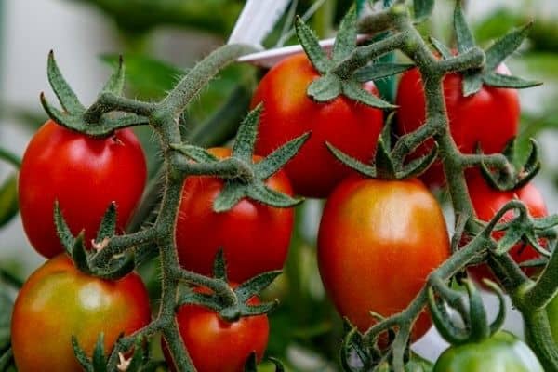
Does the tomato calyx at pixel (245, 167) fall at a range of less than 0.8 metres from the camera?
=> yes
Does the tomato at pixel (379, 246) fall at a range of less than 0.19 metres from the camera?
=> no
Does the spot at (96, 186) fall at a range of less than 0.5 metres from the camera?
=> yes
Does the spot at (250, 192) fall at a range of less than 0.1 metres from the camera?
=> no
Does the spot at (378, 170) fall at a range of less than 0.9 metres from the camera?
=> yes
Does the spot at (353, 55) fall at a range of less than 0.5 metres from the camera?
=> yes
